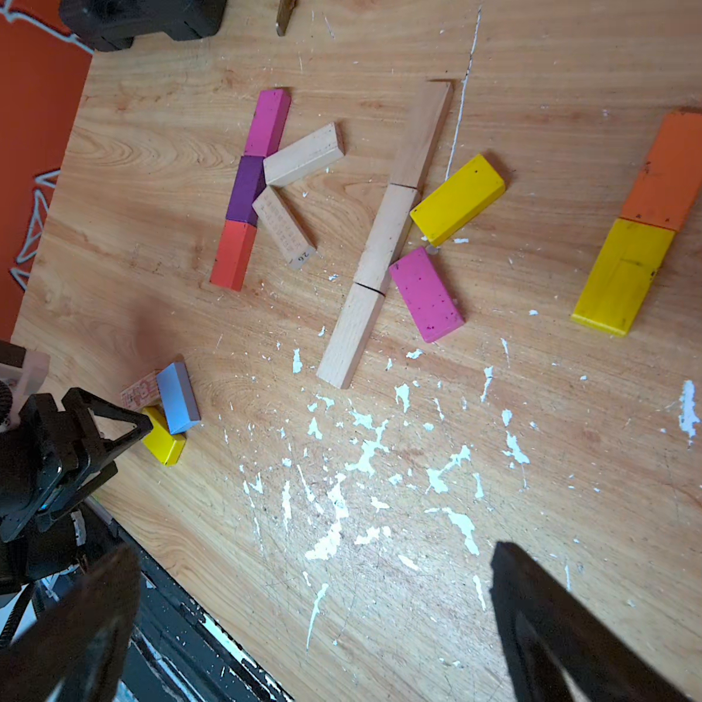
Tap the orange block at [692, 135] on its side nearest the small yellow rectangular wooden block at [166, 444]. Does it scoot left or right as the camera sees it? right
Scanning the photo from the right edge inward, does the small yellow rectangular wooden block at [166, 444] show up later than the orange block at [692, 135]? yes
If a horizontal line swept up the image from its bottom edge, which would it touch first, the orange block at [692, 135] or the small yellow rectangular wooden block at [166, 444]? the small yellow rectangular wooden block
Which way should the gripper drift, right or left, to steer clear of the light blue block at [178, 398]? right
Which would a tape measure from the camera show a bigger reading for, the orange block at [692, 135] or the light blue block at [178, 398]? the light blue block
